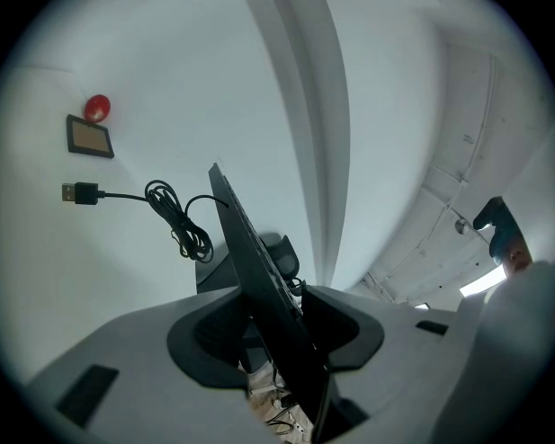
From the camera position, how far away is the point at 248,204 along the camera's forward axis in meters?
0.578

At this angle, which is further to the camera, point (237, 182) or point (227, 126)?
point (237, 182)

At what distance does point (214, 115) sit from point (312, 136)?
35.7 cm

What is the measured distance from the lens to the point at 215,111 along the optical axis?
1.042 ft

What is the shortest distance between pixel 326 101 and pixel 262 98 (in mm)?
240

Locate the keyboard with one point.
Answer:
(252, 253)

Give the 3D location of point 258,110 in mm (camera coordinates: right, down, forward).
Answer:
(-61, -355, 356)

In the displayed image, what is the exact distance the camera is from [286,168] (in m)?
0.532

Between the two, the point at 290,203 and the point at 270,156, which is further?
the point at 290,203

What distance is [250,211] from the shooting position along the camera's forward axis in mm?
604

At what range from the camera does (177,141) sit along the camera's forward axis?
0.326 metres

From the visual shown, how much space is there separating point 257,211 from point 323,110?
1.646 ft

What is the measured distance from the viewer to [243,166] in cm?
46.9

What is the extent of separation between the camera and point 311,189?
2.102ft

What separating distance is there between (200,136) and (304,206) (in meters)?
0.549

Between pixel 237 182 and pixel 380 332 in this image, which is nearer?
pixel 380 332

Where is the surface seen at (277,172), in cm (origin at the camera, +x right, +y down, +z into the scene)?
(0.0, -20.3, 53.0)

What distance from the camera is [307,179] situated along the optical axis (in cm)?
59.6
